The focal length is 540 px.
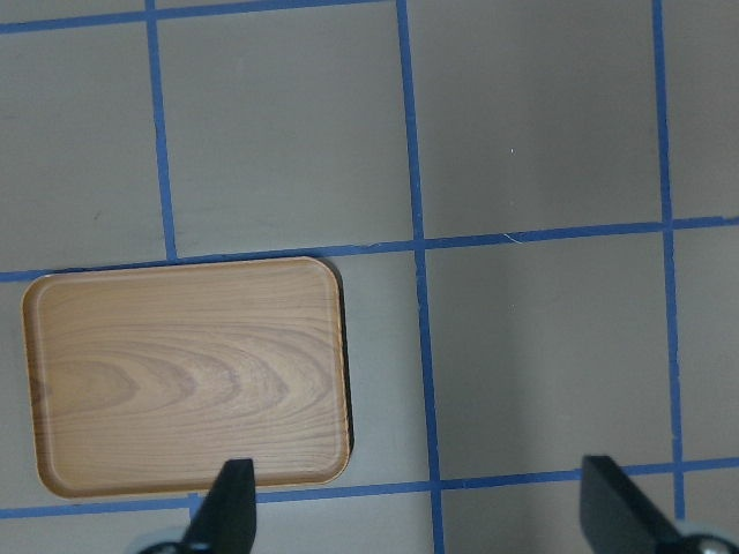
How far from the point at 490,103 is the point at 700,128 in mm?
206

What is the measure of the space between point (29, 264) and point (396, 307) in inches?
14.41

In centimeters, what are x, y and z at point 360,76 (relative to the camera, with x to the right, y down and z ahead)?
(-1.1, -19.6, 51.9)

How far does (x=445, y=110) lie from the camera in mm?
520

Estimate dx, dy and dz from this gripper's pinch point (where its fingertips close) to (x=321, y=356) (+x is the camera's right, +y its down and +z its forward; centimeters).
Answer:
(-6.3, 1.9, 36.8)

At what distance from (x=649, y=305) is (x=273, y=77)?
430mm

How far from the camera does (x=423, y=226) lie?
52.5cm

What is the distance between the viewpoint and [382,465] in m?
0.535

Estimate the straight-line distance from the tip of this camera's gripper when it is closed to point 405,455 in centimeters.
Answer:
39.3

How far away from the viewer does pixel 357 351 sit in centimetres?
53.0

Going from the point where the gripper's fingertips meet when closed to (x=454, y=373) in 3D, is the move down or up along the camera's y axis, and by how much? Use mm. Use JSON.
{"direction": "down", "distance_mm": 36}

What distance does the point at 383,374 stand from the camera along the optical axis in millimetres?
531

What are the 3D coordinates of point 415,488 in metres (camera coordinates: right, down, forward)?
(0.042, 0.210, 0.535)

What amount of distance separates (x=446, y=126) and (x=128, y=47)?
1.043 feet

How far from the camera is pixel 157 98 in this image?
20.54 inches

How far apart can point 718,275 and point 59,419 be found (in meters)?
0.668

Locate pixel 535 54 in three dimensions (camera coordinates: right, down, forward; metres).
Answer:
(0.157, -0.217, 0.517)

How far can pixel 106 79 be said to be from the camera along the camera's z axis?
521mm

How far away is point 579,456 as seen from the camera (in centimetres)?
53.3

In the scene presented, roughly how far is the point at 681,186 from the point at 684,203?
0.017 m

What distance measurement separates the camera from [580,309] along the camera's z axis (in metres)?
0.526

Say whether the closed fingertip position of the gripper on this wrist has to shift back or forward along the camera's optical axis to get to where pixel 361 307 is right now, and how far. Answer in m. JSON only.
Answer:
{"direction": "forward", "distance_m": 0.368}
